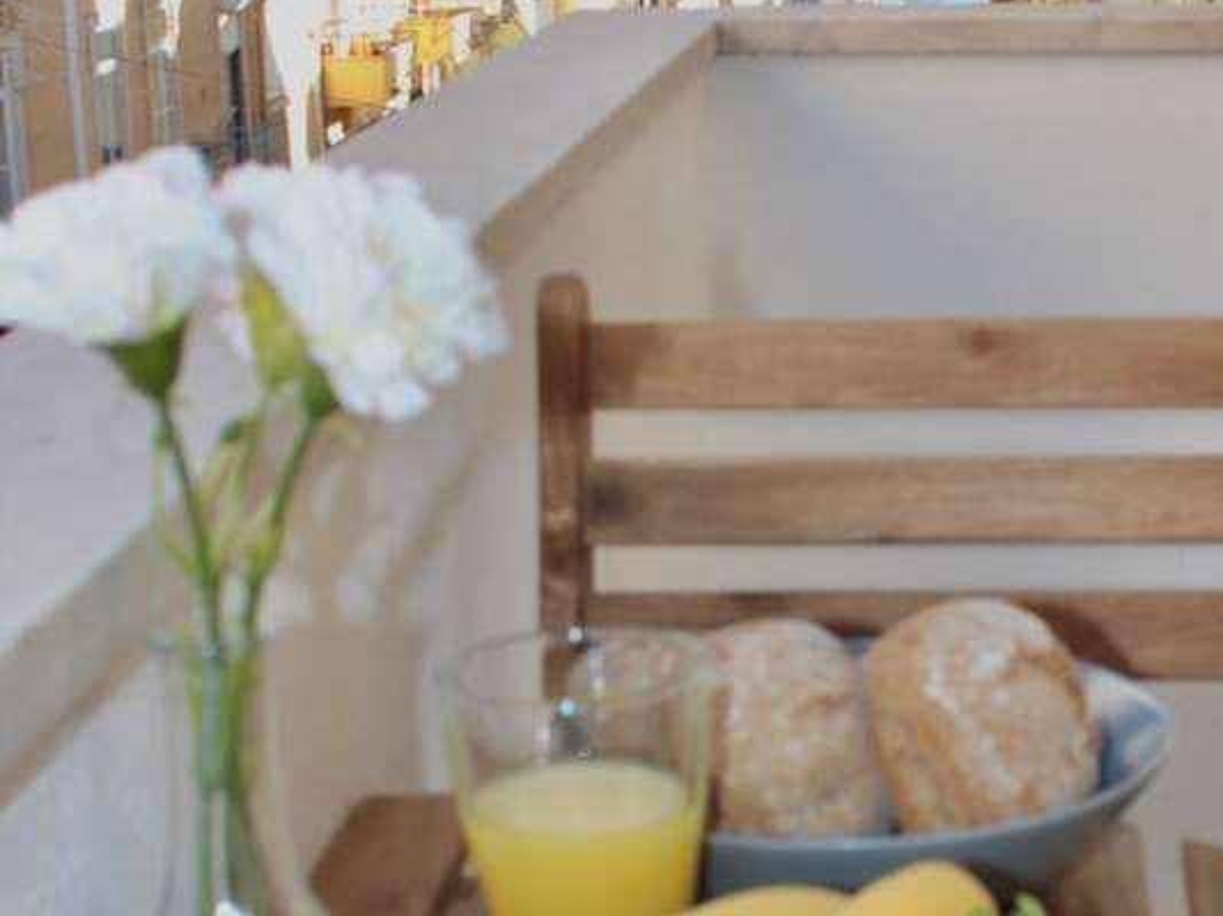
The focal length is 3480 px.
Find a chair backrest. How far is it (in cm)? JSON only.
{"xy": [960, 485], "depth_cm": 174.2}
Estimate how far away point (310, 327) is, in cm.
108.1
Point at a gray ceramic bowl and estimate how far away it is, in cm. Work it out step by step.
Pixel: (976, 848)
Endpoints: (710, 894), (1164, 756)
Apparent size = √((1164 − 710)² + (894 − 756)²) = 475 px
Physical size ≈ 18.7 cm
Distance from the camera = focal length × physical size ÷ apparent size = 3480 × 18.7 ÷ 475 = 137.0 cm
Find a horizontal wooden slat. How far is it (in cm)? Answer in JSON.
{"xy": [925, 366], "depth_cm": 172.2}
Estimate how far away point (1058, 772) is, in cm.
140.9
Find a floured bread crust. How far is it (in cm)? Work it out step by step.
Pixel: (978, 717)
Endpoints: (900, 623), (1054, 806)
Apparent size = √((1054 − 900)² + (806 − 623)²) = 239 px
Physical size ≈ 9.7 cm
Distance from the camera = focal length × physical size ÷ apparent size = 3480 × 9.7 ÷ 239 = 141.2 cm
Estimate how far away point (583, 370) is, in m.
1.71
